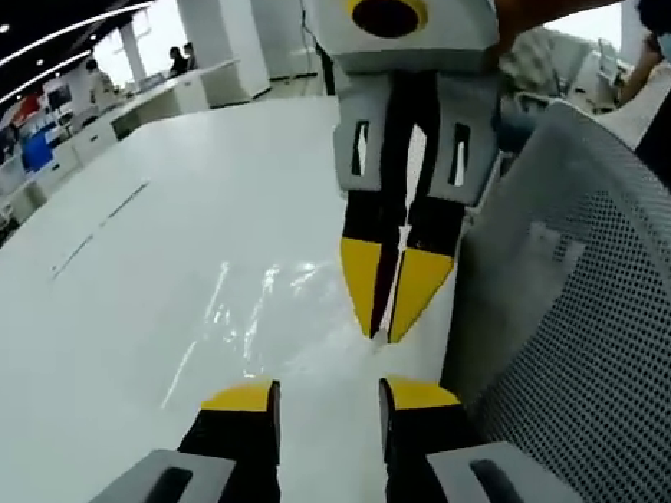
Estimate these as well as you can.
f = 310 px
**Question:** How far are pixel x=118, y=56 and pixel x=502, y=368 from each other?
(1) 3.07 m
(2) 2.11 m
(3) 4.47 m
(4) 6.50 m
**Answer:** 4

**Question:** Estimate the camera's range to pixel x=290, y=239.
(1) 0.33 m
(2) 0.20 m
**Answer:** 1

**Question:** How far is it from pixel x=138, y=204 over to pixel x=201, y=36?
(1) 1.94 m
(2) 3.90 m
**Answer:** 2

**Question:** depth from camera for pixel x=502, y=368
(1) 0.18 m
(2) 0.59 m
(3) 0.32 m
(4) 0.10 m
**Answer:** 1

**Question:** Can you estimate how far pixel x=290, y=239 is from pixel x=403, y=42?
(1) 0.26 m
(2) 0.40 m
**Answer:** 1

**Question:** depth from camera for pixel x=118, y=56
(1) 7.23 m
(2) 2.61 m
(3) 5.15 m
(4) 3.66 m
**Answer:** 4

